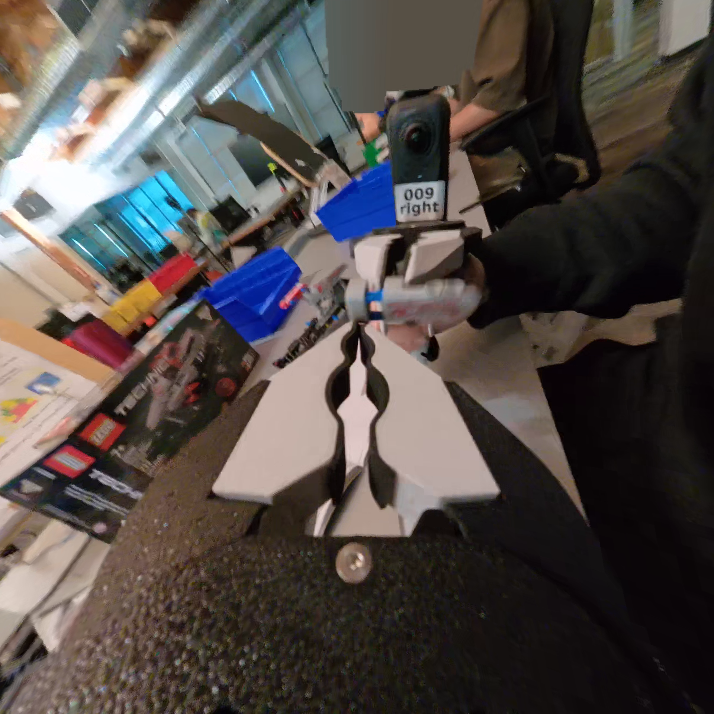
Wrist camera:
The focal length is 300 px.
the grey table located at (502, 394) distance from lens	0.250 m.
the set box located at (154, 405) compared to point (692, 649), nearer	Point (692, 649).
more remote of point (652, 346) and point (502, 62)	Point (502, 62).
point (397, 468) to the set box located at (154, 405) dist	0.414 m.
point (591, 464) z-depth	0.232 m.
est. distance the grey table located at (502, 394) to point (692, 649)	0.161 m.
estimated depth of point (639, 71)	2.701 m.
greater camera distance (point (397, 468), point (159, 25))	Point (159, 25).
